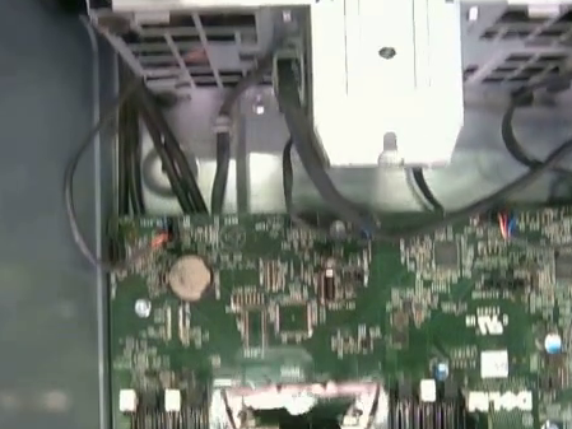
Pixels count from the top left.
the green board at (294, 303) distance from lens (cm): 24
range to point (215, 194) (cm): 26
the green board at (294, 303) distance from point (521, 121) (cm): 15
Distance (point (246, 345), point (233, 96)) (cm): 12
point (534, 247) distance to camera (cm): 25
point (181, 127)–point (534, 247) distance (cm): 19
